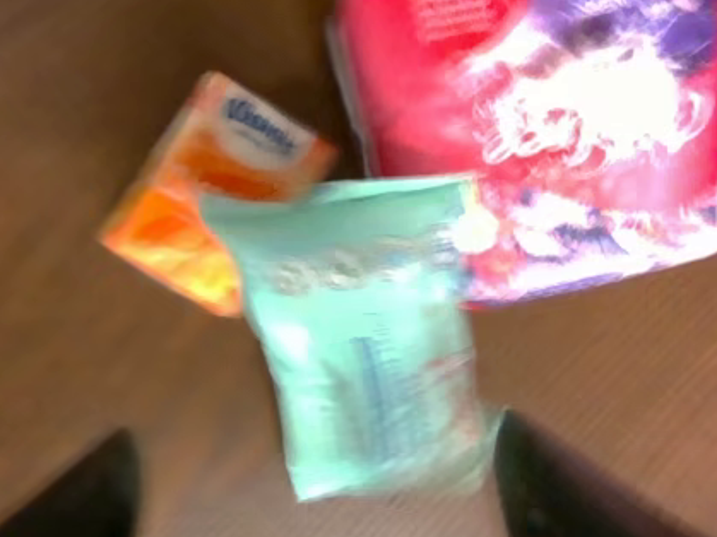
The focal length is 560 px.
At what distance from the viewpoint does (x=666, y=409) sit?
0.831ft

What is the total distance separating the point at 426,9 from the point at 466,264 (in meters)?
0.08

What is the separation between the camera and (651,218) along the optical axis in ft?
0.61

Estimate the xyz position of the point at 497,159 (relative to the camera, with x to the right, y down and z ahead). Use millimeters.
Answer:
(43, -34, 177)

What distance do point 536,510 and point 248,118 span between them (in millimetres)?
159

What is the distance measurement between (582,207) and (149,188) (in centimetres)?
14.3

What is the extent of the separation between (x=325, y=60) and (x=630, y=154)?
0.12m

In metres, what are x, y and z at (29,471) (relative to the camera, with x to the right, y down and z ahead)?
(-0.127, 0.079, 0.202)

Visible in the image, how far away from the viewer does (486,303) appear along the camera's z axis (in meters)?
0.19

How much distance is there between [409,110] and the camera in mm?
175

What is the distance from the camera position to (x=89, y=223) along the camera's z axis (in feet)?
0.69

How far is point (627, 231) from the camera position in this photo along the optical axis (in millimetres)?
186

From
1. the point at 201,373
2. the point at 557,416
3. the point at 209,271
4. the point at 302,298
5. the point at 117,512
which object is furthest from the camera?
the point at 557,416

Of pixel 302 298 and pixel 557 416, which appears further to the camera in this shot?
pixel 557 416

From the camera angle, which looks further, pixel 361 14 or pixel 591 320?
pixel 591 320

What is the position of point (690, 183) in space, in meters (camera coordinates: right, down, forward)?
(0.106, -0.027, 0.189)

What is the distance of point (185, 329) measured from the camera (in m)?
0.22

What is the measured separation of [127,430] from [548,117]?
0.617 feet

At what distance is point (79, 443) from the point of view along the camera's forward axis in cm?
20.6

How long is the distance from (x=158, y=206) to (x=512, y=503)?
149 millimetres

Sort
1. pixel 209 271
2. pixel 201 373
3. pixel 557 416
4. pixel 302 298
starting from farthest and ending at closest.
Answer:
1. pixel 557 416
2. pixel 201 373
3. pixel 209 271
4. pixel 302 298

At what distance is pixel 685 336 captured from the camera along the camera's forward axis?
0.26 m

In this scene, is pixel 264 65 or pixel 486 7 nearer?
pixel 486 7
